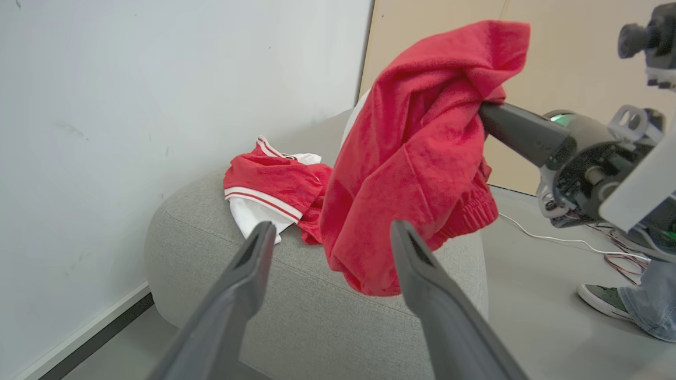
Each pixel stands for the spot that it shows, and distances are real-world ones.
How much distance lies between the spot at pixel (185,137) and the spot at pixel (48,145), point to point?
25.9cm
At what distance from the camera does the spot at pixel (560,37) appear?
117.6cm
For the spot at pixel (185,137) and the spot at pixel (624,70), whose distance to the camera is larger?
The spot at pixel (624,70)
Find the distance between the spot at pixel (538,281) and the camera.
93.3cm
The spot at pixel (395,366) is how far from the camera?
34.0cm
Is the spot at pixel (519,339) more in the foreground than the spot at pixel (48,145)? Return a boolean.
False
